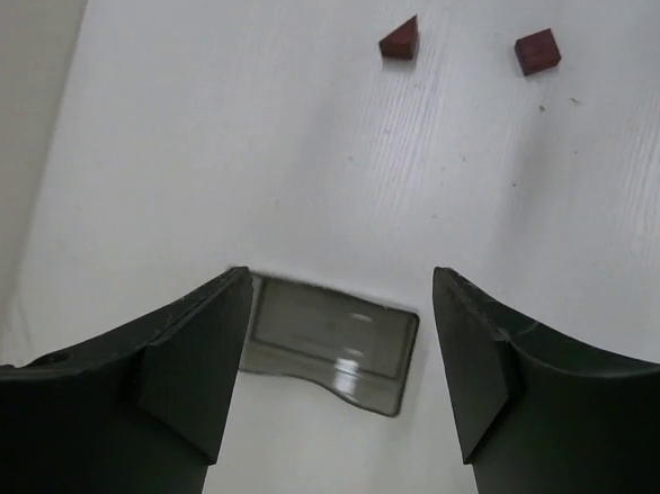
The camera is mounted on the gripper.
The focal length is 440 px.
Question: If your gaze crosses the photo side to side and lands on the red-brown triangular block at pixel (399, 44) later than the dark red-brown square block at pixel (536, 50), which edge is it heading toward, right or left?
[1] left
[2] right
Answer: 1

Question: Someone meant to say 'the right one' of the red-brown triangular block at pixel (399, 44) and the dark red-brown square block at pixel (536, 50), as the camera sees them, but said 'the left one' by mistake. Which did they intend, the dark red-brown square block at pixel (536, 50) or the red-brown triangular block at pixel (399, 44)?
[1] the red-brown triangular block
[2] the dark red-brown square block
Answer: 2

